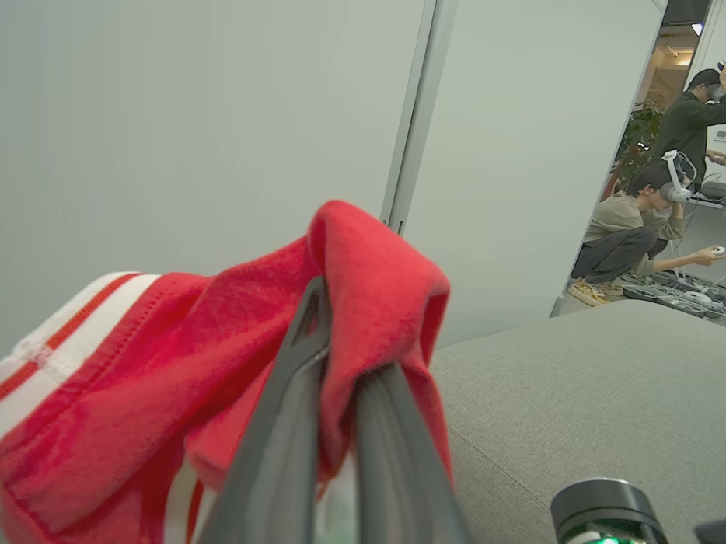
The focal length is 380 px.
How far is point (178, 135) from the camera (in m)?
0.49
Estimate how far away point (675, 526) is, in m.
0.33
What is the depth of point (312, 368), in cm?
7.5
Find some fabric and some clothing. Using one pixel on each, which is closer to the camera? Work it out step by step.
Fabric: pixel (612, 255), depth: about 202.2 cm
Clothing: pixel (691, 115), depth: about 237.8 cm
Depths: 202.2 < 237.8
Answer: fabric
